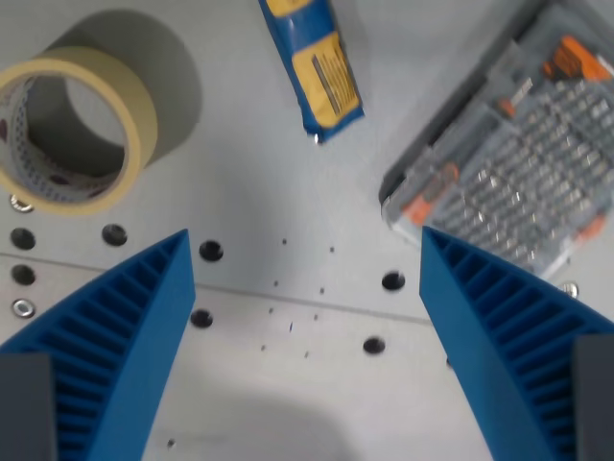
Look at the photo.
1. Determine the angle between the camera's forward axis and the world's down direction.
around 24 deg
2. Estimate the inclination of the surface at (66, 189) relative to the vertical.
around 1 deg
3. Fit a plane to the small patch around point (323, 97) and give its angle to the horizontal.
around 6 deg
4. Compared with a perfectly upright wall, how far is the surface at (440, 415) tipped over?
around 90 deg
